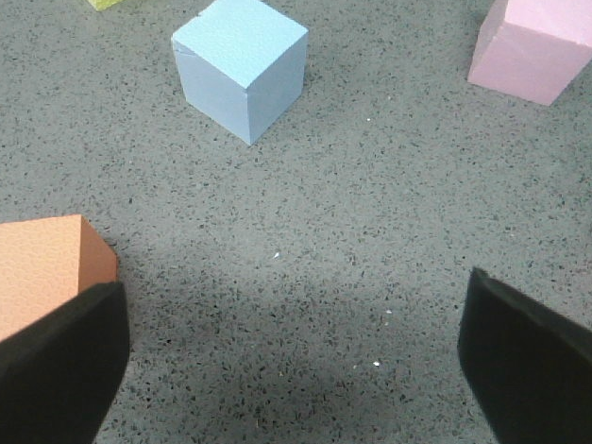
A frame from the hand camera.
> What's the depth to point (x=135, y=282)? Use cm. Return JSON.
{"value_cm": 27.2}
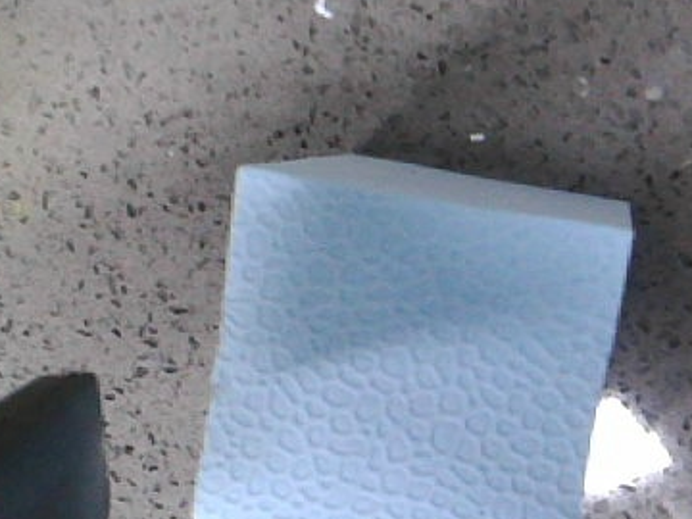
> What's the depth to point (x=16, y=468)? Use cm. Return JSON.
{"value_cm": 8.5}
